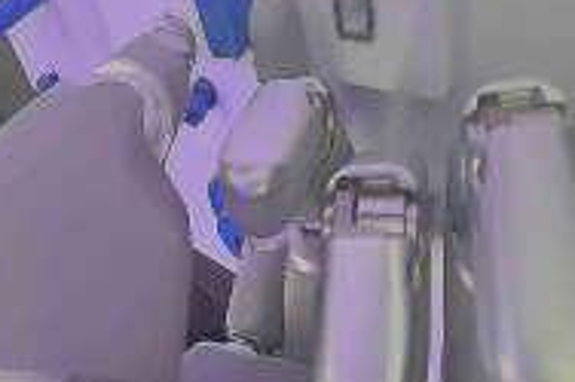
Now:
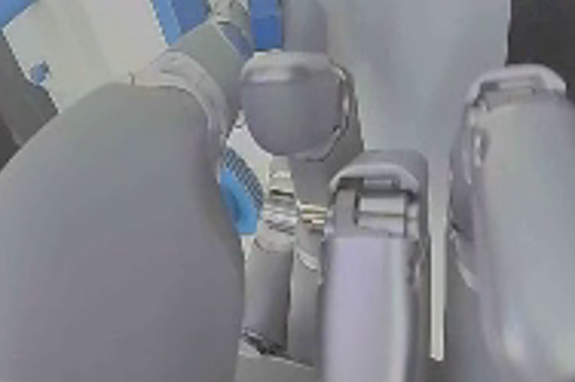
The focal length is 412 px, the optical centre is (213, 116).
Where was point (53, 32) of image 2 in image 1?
[64, 36]
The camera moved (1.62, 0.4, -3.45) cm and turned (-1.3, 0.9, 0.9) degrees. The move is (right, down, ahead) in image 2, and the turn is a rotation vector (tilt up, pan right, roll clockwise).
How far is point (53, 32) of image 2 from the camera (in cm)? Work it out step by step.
Same point in image 1: (64, 36)
Lens distortion: too large to triangulate
Depth ≈ 27.4 cm
